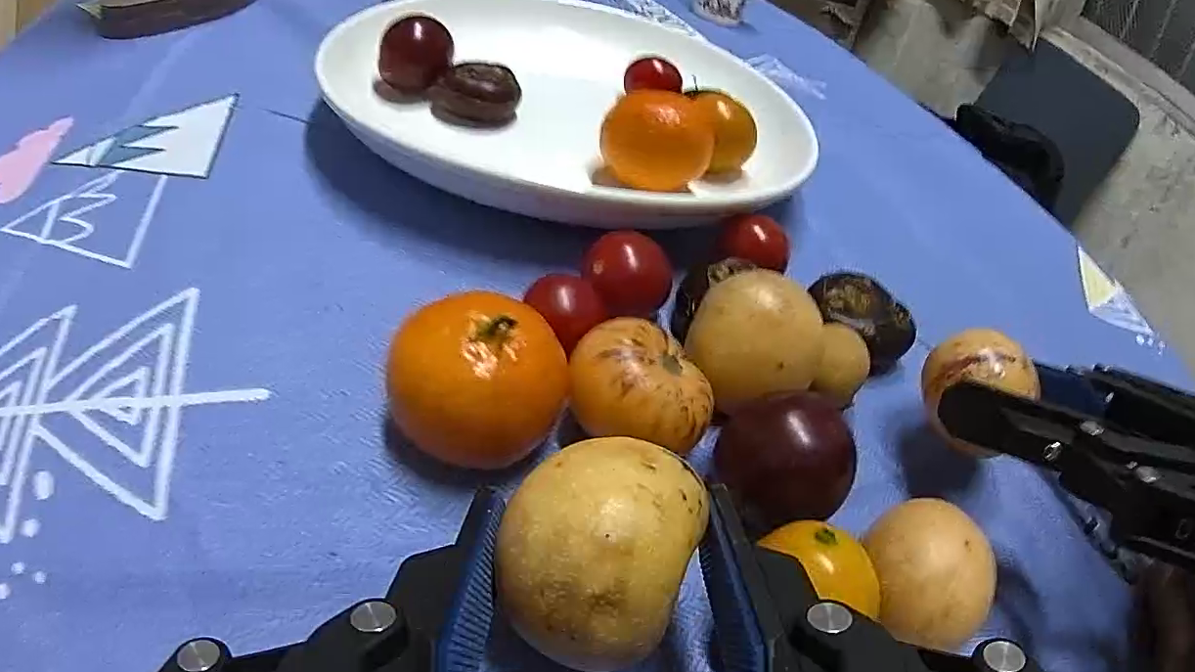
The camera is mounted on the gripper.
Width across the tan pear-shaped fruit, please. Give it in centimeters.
3.4 cm
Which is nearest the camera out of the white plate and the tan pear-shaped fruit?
the tan pear-shaped fruit
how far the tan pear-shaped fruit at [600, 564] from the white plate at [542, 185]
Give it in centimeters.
13.4 cm
